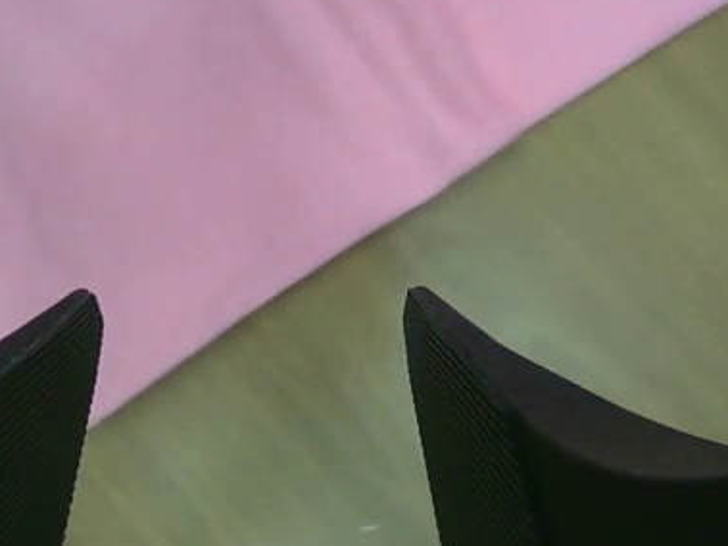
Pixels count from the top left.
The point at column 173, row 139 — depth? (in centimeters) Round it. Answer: Estimated at 28 cm.
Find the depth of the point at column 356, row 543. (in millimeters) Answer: Roughly 294 mm.
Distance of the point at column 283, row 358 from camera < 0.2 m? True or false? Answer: false
